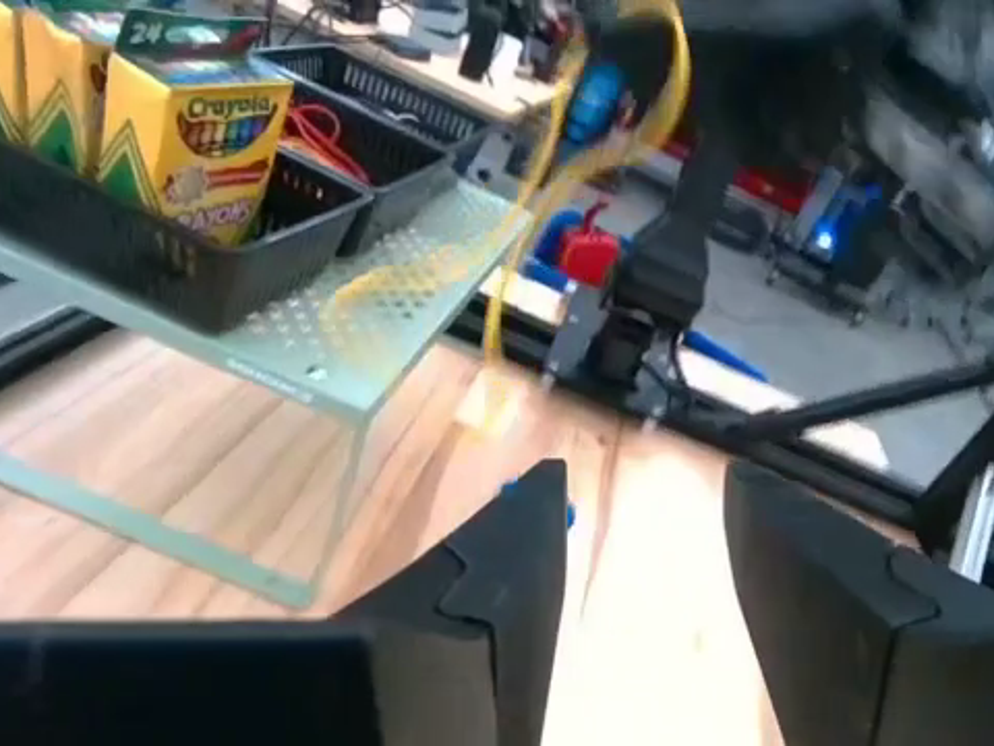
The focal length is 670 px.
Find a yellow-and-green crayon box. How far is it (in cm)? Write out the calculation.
Position in the image: (195, 100)
Edge pixels: (106, 95), (277, 141)
Apparent span = √((277 - 106)² + (141 - 95)²) = 177 px
Real span ≈ 7.2 cm
Depth = focal length · real span / apparent span = 670 · 7.2 / 177 = 27.3 cm
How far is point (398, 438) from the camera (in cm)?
51.1
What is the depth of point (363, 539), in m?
0.427
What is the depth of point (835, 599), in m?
0.068
